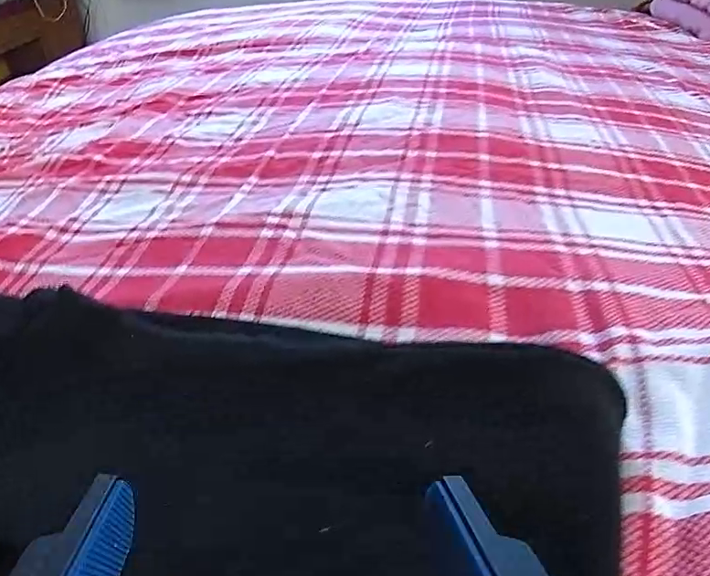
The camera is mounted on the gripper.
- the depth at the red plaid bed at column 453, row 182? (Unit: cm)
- 36.4 centimeters
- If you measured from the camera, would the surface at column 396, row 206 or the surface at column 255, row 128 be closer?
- The surface at column 396, row 206
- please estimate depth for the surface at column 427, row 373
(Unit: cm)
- 18.7 centimeters
